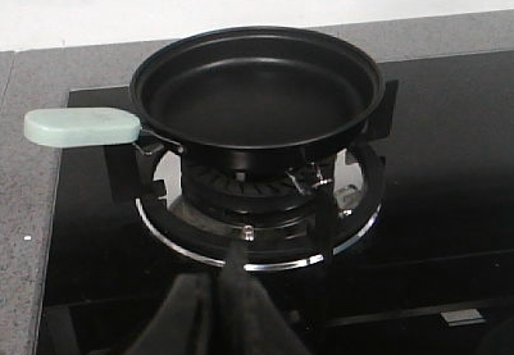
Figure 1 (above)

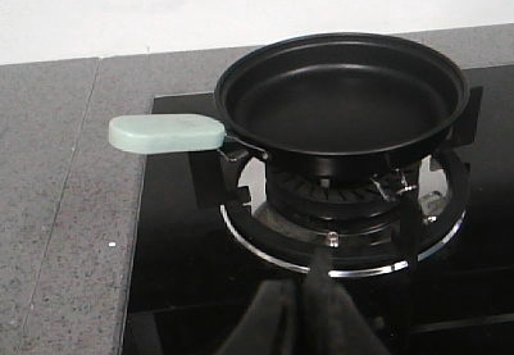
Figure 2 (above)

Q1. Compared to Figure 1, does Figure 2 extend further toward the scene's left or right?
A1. Left

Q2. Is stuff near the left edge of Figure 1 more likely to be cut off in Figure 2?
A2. No

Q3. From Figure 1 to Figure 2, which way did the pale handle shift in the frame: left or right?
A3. Right

